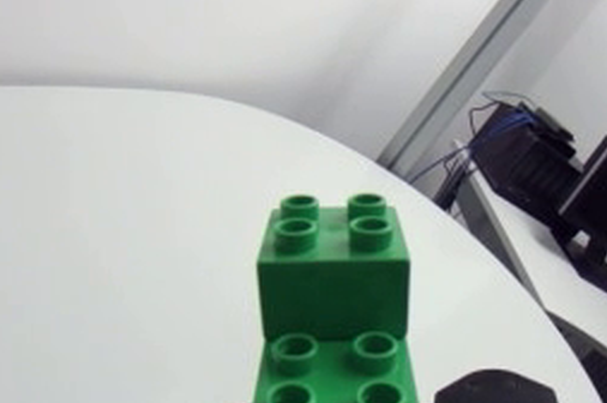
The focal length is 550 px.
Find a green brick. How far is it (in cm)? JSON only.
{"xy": [334, 262], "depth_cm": 11.4}
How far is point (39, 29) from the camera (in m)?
0.560
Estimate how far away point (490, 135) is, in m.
1.455
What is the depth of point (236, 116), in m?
0.852
